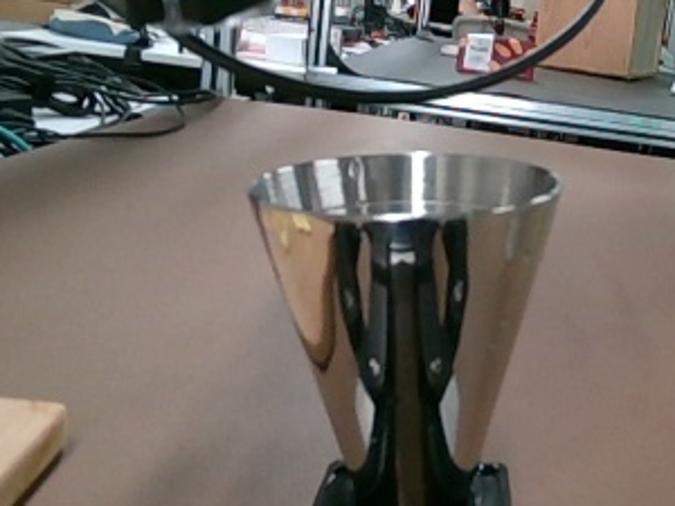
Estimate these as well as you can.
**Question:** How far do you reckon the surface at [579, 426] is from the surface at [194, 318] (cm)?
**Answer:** Roughly 22.6 cm in a straight line.

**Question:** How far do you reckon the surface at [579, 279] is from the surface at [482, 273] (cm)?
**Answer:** Roughly 55.8 cm in a straight line.

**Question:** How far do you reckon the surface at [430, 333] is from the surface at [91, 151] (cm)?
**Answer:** Roughly 85.1 cm in a straight line.

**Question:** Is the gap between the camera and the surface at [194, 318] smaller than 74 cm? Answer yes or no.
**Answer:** yes

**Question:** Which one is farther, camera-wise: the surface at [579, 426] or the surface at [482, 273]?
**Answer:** The more distant is the surface at [579, 426].

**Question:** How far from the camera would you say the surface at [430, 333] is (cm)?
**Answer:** It's roughly 11.7 cm from the lens.

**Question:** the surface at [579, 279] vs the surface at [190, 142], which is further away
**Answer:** The surface at [190, 142] is farther.

